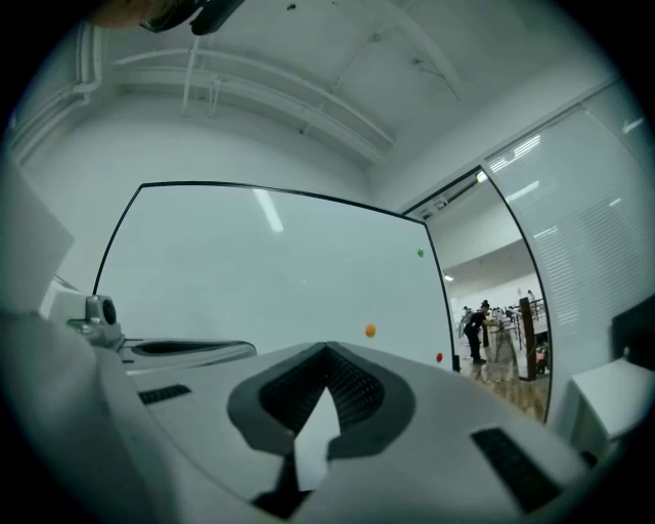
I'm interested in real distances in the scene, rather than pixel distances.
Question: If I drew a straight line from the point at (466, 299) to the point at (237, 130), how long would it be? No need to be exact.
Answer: approximately 4.33 meters

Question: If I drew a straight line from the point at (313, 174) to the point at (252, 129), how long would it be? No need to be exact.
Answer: approximately 0.81 meters

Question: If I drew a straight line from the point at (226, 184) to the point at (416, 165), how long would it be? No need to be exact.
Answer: approximately 1.76 meters

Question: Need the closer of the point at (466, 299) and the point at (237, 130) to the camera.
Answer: the point at (237, 130)

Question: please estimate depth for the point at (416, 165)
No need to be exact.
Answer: approximately 1.35 meters

